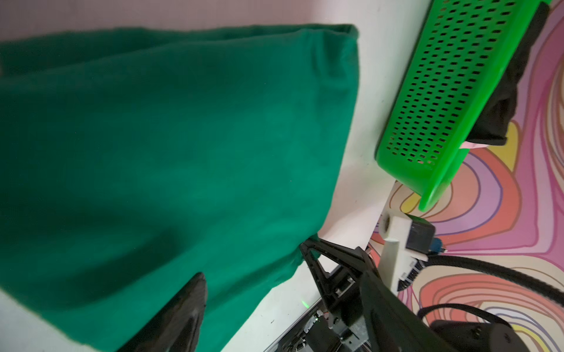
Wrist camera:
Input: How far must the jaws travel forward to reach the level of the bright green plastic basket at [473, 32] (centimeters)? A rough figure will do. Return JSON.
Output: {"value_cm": 19}
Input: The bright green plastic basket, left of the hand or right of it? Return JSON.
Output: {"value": "right"}
